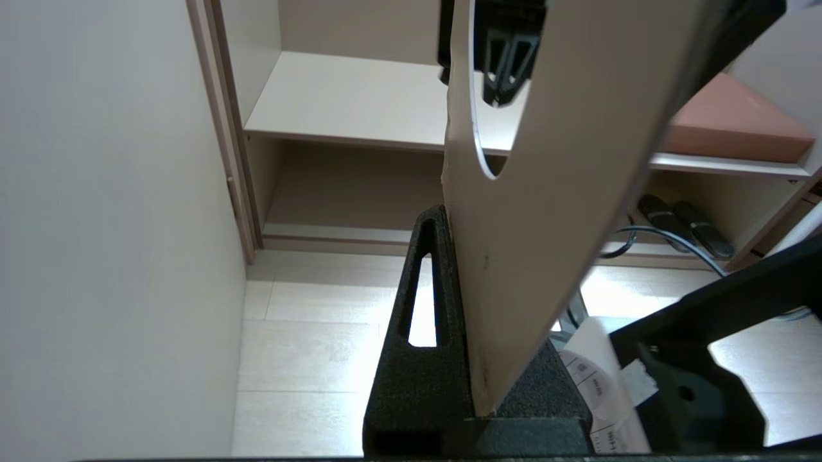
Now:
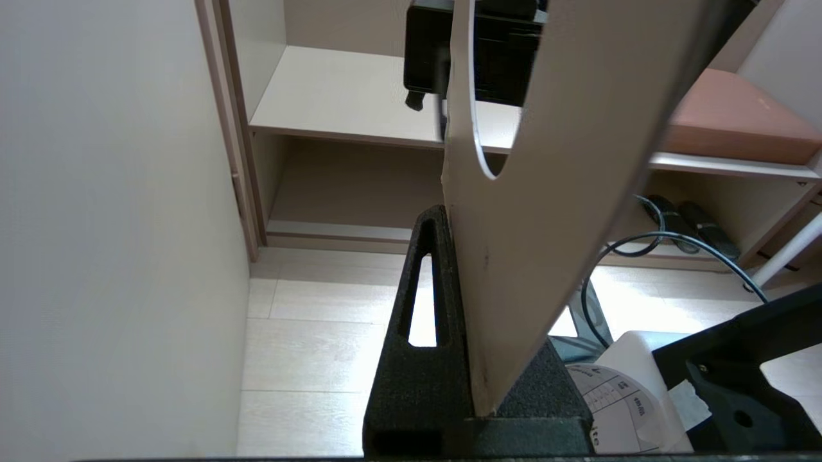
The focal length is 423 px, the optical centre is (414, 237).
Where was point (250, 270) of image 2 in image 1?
[247, 273]
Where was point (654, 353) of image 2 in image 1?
[610, 335]
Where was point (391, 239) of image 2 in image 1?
[388, 241]
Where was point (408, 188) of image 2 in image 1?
[404, 190]
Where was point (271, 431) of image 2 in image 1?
[266, 431]
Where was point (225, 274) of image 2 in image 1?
[220, 276]
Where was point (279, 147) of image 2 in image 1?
[274, 151]
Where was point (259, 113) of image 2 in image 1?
[253, 117]
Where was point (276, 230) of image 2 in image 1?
[272, 233]
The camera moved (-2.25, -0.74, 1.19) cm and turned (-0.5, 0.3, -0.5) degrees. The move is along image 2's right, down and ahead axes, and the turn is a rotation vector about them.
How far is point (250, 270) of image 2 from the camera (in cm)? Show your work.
Same point in image 1: (247, 273)
Lens distortion: small
With the camera's turn undone = (247, 273) rotated by (0.5, -0.3, 0.5) degrees = (244, 268)
Disparity in x = 244 - 250 = -6 px, too small to triangulate
Depth ~ 116.9 cm
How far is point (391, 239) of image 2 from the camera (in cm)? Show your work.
Same point in image 1: (388, 241)
Lens distortion: small
With the camera's turn undone = (388, 241) rotated by (0.5, -0.3, 0.5) degrees = (386, 237)
Disparity in x = 386 - 391 = -5 px, too small to triangulate
Depth ~ 127.6 cm
